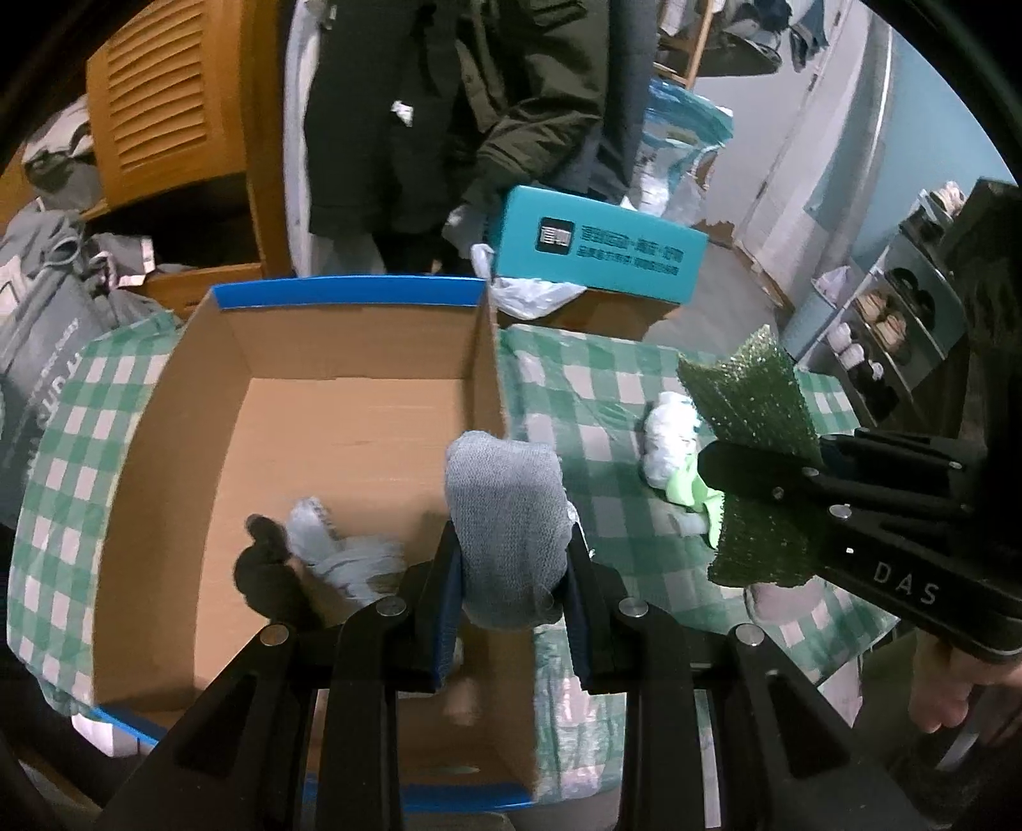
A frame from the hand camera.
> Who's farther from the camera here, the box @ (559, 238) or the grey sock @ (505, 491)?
box
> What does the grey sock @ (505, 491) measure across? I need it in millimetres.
31
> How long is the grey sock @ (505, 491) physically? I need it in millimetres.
57
